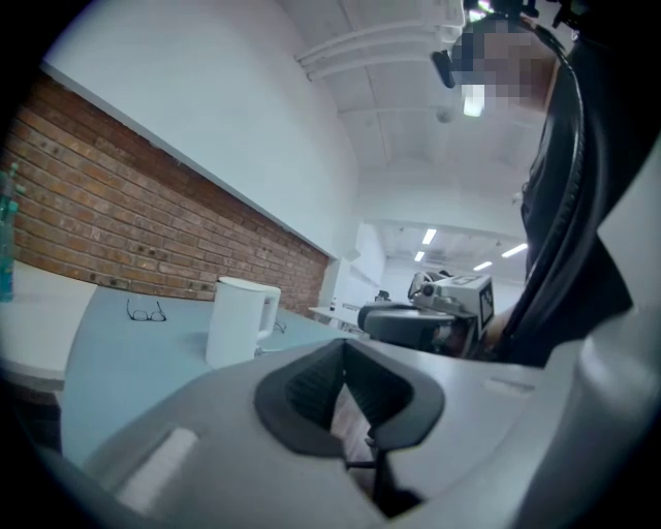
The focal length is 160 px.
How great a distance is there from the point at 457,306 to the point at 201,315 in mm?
910

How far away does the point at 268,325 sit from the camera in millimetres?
464

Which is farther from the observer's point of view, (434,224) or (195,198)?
(434,224)

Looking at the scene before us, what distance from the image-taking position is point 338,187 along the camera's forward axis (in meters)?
1.85

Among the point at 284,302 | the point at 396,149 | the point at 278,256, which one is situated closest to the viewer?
the point at 278,256

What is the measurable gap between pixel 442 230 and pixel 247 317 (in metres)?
2.33

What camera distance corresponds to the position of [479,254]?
4385mm

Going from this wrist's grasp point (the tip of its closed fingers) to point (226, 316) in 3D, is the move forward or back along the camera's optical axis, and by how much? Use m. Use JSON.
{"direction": "forward", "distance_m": 0.224}

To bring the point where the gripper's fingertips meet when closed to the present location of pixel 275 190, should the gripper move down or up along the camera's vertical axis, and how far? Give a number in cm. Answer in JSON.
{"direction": "up", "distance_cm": 55.7}

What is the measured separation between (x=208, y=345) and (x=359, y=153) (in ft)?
8.88

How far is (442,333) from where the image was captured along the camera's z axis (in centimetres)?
13.6

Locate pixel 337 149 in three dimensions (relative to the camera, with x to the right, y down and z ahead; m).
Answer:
(0.026, -1.370, 1.663)

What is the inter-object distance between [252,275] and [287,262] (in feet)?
1.33

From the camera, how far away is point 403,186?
203.9 cm

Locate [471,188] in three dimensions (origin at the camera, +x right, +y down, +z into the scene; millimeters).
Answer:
(1921, -1025, 1654)

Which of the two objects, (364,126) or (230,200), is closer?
(230,200)

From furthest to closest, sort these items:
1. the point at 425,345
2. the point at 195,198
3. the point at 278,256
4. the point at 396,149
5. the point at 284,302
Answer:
1. the point at 396,149
2. the point at 284,302
3. the point at 278,256
4. the point at 195,198
5. the point at 425,345

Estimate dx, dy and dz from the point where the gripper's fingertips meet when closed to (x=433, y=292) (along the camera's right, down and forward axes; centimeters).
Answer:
(12.7, -1.0, 8.1)

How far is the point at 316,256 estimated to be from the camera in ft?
6.30

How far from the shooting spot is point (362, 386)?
0.08 metres

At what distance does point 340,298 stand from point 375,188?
1.77 m

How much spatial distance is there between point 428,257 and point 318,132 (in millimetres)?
5488

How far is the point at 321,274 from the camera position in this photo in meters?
2.11

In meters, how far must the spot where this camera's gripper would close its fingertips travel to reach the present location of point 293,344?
0.63

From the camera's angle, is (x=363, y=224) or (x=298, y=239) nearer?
(x=298, y=239)

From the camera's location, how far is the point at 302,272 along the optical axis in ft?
5.56

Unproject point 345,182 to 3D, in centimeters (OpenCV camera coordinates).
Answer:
(14.3, -108.5, 200.1)
